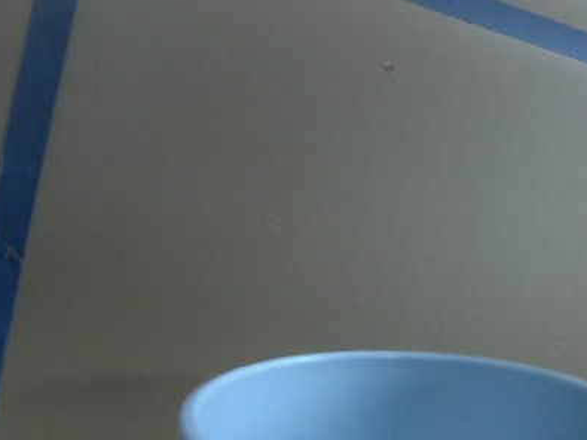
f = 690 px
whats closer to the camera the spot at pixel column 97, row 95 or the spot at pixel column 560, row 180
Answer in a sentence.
The spot at pixel column 97, row 95 is nearer.
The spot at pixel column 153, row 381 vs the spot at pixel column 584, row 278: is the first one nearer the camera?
yes
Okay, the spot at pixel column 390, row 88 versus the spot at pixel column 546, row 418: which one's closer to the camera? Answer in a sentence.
That's the spot at pixel column 546, row 418.
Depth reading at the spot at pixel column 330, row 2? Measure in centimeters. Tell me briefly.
Roughly 20.3 cm.
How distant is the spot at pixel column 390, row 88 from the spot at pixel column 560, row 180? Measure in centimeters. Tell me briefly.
About 6.5 cm apart.
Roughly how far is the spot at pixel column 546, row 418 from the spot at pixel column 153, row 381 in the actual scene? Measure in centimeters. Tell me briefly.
Roughly 10.0 cm in a straight line.
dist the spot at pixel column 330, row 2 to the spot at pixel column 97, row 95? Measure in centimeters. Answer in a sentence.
The distance is about 7.1 cm.
